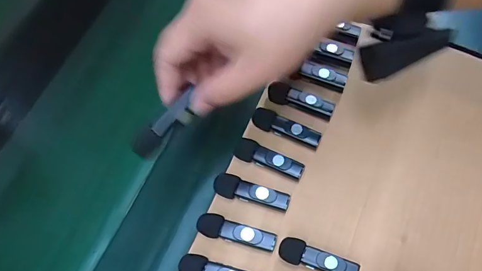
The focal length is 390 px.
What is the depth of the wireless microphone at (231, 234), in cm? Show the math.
Opposite edges: (196, 222), (276, 241)
Actual span parallel to the image plane ~ 6.6 cm
Apparent span = sqrt((276 - 196)**2 + (241 - 222)**2) = 82 px
Distance from the camera = focal length * actual span / apparent span = 390 * 6.6 / 82 = 31.4 cm
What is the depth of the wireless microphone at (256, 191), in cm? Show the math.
Opposite edges: (214, 181), (288, 206)
Actual span parallel to the image plane ~ 6.6 cm
Apparent span = sqrt((288 - 214)**2 + (206 - 181)**2) = 78 px
Distance from the camera = focal length * actual span / apparent span = 390 * 6.6 / 78 = 33.0 cm
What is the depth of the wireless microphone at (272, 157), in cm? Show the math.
Opposite edges: (236, 145), (304, 171)
Actual span parallel to the image plane ~ 6.3 cm
Apparent span = sqrt((304 - 236)**2 + (171 - 145)**2) = 73 px
Distance from the camera = focal length * actual span / apparent span = 390 * 6.3 / 73 = 33.7 cm
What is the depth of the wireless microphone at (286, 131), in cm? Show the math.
Opposite edges: (253, 114), (318, 144)
Actual span parallel to the image plane ~ 6.5 cm
Apparent span = sqrt((318 - 253)**2 + (144 - 114)**2) = 72 px
Distance from the camera = focal length * actual span / apparent span = 390 * 6.5 / 72 = 35.2 cm
